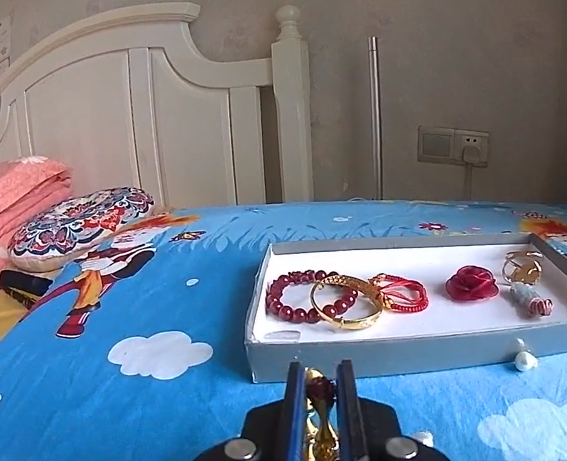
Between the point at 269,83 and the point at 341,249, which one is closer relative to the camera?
the point at 341,249

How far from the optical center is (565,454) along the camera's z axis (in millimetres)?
143

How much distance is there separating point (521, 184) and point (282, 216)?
65.2 cm

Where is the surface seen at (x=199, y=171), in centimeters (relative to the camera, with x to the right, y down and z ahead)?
(-22.8, -16.3, 103.8)

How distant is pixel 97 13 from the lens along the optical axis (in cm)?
103.8

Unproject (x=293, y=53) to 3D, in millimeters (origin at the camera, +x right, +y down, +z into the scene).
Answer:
(15, -415, 842)

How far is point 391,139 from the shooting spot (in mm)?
904

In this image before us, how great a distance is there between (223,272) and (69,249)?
18.48 inches

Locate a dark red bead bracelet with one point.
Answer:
(289, 291)

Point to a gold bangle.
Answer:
(348, 306)

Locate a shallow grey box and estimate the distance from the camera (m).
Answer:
[386,353], 0.224 m

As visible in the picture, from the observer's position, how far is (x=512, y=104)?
2.557 feet

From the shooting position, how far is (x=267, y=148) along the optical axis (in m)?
0.975

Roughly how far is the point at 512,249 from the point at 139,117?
1.011m

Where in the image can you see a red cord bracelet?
(402, 297)

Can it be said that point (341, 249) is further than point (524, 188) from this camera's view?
No

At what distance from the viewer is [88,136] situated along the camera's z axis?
1.121 m

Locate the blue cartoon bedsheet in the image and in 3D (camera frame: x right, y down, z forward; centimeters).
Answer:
[72, 369], at (-17.2, 10.4, 26.2)

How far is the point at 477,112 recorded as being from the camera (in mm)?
816

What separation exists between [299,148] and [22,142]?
1.122m

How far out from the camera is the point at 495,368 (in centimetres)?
22.3

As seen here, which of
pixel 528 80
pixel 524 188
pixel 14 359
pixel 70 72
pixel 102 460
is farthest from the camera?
pixel 70 72
